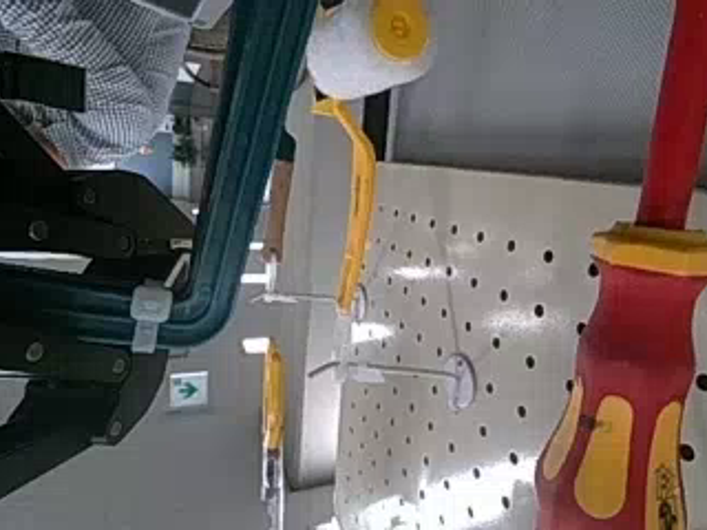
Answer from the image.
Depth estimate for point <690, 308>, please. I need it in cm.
9.0 cm.
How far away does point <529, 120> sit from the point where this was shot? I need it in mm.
289 mm.
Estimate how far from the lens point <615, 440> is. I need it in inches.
3.7 in.
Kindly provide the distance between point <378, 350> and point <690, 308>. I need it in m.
0.344 m.
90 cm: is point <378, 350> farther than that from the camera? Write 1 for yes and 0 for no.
0
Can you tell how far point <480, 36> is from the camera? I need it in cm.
33.6 cm.
